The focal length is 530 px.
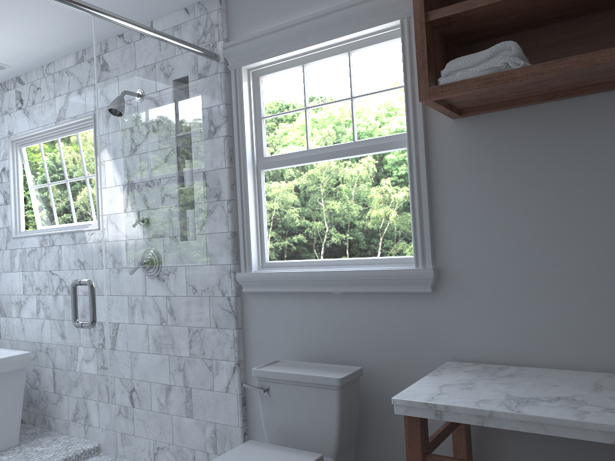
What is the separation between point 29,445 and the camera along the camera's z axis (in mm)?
4356

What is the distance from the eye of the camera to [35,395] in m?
4.80

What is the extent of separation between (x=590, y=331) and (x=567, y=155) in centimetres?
62

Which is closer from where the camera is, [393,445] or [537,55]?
[537,55]

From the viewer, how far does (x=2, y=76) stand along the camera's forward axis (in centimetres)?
604

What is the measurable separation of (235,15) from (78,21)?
4.15 metres

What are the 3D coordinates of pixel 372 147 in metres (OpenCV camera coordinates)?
(0.28, -0.36, 2.32)

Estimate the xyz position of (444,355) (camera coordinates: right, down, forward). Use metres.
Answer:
(0.54, 0.49, 2.11)

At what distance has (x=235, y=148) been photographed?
2.66 meters

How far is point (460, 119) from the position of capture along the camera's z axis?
2068 mm

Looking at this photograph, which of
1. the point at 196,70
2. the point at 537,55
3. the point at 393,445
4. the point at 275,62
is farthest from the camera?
the point at 196,70

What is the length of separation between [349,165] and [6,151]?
33.8 ft

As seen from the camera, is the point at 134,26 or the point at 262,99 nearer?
the point at 134,26

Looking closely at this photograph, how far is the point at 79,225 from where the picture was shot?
212 inches

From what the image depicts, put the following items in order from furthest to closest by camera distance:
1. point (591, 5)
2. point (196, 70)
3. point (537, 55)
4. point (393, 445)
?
point (196, 70), point (393, 445), point (537, 55), point (591, 5)

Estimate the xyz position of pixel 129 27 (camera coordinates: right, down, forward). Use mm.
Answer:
(-751, -858, 2247)

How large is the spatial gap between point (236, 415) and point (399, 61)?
46.7 ft

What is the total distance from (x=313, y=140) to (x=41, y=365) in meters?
11.6

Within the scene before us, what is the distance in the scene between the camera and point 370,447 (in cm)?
229

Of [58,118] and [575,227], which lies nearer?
[575,227]

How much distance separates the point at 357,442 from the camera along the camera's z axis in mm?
2328

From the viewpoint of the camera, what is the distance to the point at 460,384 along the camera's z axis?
1748 millimetres

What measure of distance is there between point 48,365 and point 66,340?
0.27 metres
